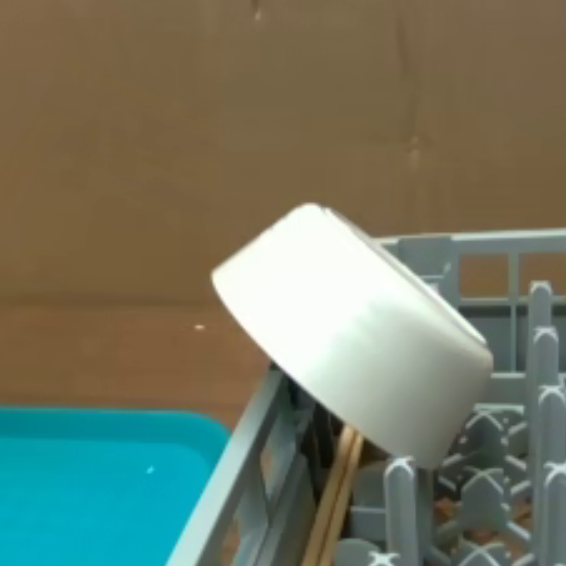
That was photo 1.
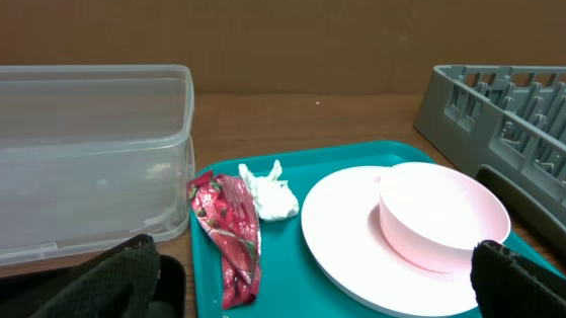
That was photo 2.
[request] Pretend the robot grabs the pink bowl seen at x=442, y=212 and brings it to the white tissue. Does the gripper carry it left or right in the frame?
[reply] left
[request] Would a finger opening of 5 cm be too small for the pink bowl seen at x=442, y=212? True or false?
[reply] true
